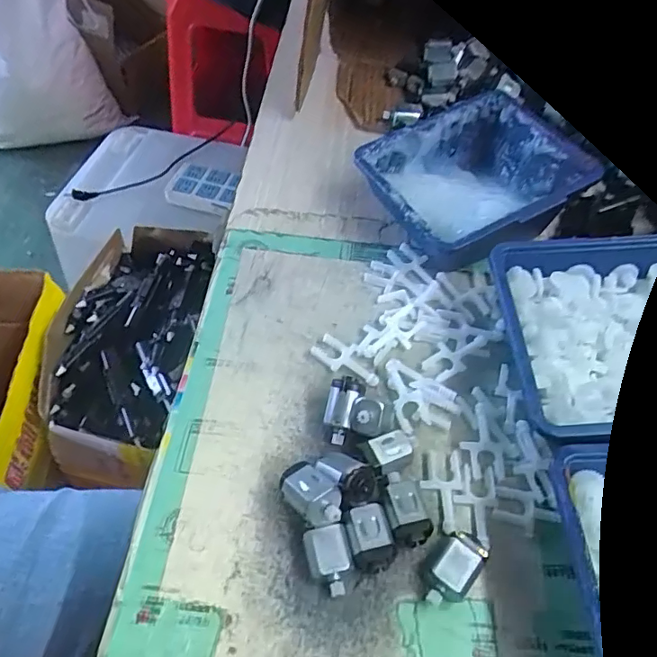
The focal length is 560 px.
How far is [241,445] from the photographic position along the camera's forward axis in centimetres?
28.4

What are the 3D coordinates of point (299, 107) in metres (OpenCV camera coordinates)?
(-0.024, -0.181, 0.458)

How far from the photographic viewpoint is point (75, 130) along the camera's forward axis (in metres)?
1.464

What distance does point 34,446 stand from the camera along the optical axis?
634mm

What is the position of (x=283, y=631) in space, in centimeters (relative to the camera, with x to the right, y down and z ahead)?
(-1.9, 12.7, 23.4)

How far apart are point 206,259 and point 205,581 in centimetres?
54.5

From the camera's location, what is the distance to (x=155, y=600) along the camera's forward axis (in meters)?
0.238

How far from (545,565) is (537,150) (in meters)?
0.264

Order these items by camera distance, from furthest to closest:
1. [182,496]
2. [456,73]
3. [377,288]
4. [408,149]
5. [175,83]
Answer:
1. [175,83]
2. [456,73]
3. [408,149]
4. [377,288]
5. [182,496]

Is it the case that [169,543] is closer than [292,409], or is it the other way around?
[169,543]

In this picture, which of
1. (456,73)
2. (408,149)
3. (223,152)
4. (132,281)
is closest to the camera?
(408,149)

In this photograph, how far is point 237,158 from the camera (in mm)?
1019

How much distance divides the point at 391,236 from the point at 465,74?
17.7 cm

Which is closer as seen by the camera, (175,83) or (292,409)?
(292,409)

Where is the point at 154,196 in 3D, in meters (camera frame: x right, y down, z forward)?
(-0.307, -0.232, 0.987)

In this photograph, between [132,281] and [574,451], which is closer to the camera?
[574,451]

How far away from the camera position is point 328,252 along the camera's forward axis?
14.81 inches

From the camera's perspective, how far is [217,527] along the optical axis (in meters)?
0.258

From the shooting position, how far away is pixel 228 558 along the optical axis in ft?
0.821

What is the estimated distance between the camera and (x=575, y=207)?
1.343ft

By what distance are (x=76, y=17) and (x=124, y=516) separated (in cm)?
162.2

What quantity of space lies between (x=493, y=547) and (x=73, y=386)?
509mm

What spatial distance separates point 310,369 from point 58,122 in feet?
4.645
